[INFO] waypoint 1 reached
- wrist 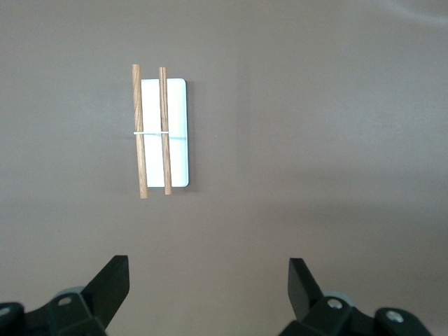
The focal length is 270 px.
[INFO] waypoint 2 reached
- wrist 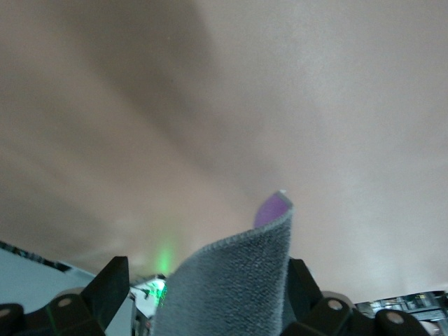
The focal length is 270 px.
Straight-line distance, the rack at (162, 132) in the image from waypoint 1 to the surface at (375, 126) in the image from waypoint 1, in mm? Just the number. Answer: 464
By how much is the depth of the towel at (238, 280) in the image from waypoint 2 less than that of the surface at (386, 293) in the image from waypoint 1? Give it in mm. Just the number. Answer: 502
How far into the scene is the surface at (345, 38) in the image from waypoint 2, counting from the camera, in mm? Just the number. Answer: 361
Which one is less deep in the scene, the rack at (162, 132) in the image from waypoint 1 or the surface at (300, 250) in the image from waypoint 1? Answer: rack at (162, 132) in the image from waypoint 1
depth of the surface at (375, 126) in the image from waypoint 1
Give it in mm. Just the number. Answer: 601
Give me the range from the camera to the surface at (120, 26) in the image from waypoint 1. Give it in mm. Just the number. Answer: 592
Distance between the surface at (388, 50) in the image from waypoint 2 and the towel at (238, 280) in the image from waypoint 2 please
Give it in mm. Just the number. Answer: 392
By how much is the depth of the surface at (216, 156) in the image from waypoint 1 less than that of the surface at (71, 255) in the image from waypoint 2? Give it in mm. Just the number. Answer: 166
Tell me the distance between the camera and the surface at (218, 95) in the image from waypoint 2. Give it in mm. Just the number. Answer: 418
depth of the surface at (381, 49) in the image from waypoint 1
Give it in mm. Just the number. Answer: 583
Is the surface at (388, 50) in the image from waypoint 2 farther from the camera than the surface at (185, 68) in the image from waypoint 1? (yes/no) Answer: No
